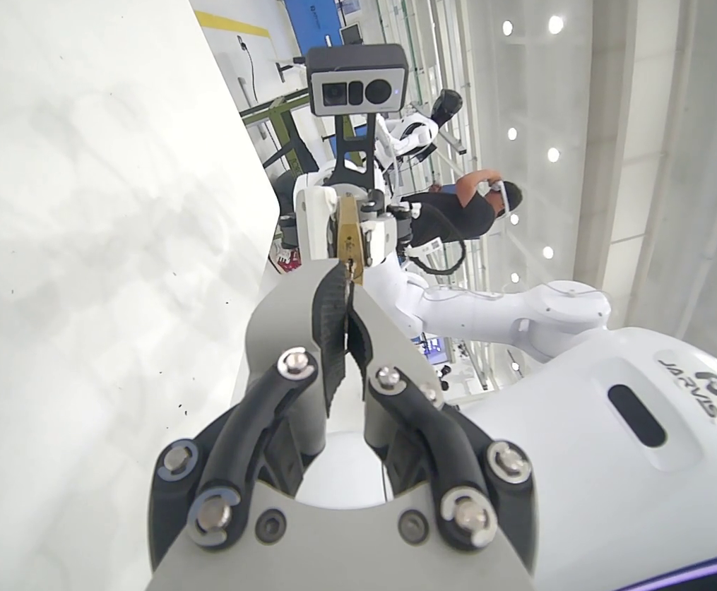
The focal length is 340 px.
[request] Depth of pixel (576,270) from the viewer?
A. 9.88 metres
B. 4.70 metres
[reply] B.
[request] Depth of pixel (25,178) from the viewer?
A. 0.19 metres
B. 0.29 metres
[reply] A.
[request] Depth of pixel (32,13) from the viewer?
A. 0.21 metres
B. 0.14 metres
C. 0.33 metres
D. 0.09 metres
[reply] A.
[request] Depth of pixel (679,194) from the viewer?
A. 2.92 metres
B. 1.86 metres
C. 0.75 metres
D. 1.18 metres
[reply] A.
